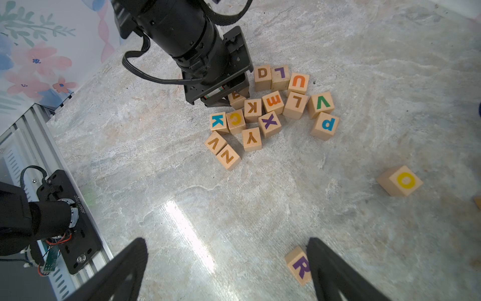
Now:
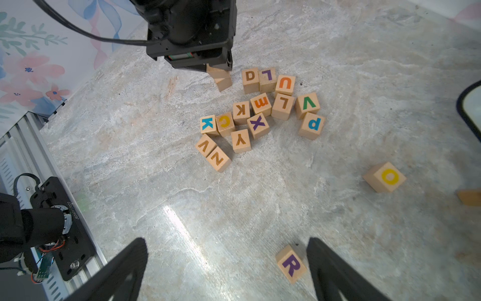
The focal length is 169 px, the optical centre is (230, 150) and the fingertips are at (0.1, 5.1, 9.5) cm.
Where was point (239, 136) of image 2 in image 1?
[250, 134]
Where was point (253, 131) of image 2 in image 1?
[264, 130]
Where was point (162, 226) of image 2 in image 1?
[170, 223]
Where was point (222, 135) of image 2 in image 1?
[232, 132]
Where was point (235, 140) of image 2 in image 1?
[246, 138]
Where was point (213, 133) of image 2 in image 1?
[223, 131]
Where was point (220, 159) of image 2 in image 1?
[230, 157]
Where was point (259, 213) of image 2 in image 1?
[269, 213]
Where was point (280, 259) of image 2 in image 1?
[290, 260]
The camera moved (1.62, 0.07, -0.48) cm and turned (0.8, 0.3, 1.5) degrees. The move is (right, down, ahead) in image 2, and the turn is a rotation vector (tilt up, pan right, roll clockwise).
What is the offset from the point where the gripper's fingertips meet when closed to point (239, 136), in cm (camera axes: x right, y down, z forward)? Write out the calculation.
In image 1: (250, 134)
Lens distortion: small
With the camera's turn undone = (250, 134) rotated by (-0.8, -0.3, -1.5) degrees = (249, 136)
Parallax in x = 249 - 239 = 10 px
Pixels from centre = 249 - 230 = 19 px
Depth = (focal length × move right - pixels from centre × move ahead) / parallax = (169 × 1.62 - 19 × (-0.48)) / 10 = (273.78 - (-9.12)) / 10 = 282.9 / 10 = 28.3 cm
Right of the camera ≈ 1.6 cm
Down from the camera ≈ -2.2 cm
From the fingertips = (right, down, depth) - fingertips = (1.6, -2.2, 28.3) - (0.1, 5.1, 9.5) = (1.5, -7.3, 18.8) cm
Is that point where the fingertips would close? no
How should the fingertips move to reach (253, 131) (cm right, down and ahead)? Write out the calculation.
In image 1: (264, 130)
Lens distortion: small
With the camera's turn undone = (264, 130) rotated by (-0.8, -0.3, -1.5) degrees = (263, 132)
Parallax in x = 263 - 253 = 10 px
Pixels from centre = 263 - 230 = 33 px
Depth = (focal length × move right - pixels from centre × move ahead) / parallax = (169 × 1.62 - 33 × (-0.48)) / 10 = (273.78 - (-15.84)) / 10 = 289.62 / 10 = 29.0 cm
Right of the camera ≈ 4.0 cm
Down from the camera ≈ -3.1 cm
From the fingertips = (right, down, depth) - fingertips = (4.0, -3.1, 29.0) - (0.1, 5.1, 9.5) = (3.9, -8.2, 19.5) cm
Is that point where the fingertips would close? no
